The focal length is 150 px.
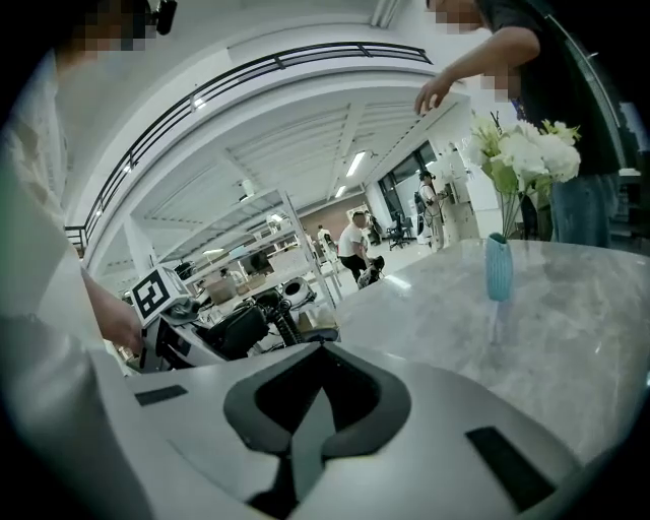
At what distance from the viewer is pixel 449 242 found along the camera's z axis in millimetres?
2666

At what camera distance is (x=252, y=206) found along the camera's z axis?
1.467 m

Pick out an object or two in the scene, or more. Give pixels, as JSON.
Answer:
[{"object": "coiled cord", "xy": [286, 327]}]

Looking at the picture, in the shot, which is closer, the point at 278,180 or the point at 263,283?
the point at 263,283

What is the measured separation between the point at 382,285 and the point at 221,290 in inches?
62.87

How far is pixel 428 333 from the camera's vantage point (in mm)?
230

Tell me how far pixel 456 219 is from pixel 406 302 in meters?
3.159

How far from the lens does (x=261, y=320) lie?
206mm

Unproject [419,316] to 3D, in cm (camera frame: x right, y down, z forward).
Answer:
(19.8, 11.3, 28.2)

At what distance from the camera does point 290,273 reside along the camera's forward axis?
1430 mm

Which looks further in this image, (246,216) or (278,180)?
(278,180)

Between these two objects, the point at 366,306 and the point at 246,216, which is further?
the point at 246,216

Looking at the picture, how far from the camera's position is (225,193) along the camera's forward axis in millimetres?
2669

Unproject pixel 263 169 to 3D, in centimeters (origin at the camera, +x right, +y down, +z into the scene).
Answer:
(-114.3, -173.2, 248.4)

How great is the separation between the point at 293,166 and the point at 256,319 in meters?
3.359

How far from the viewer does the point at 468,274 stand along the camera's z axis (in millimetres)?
313

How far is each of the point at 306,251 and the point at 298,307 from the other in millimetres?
633

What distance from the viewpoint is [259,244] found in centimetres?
139.9
